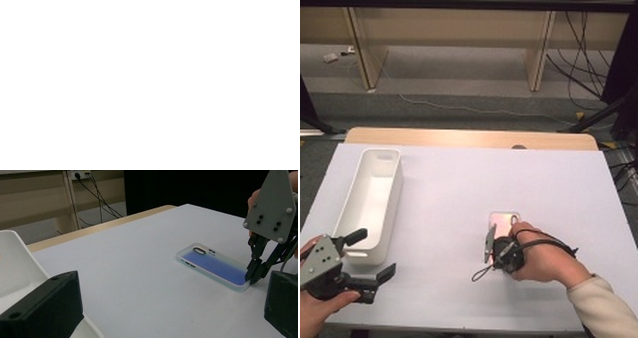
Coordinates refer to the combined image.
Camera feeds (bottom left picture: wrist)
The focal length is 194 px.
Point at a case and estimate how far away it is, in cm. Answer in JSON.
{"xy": [213, 265], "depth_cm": 37.5}
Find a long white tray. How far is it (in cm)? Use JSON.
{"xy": [14, 246], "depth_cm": 28.1}
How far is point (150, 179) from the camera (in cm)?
138.0
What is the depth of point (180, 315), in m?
0.268
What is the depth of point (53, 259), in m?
0.384
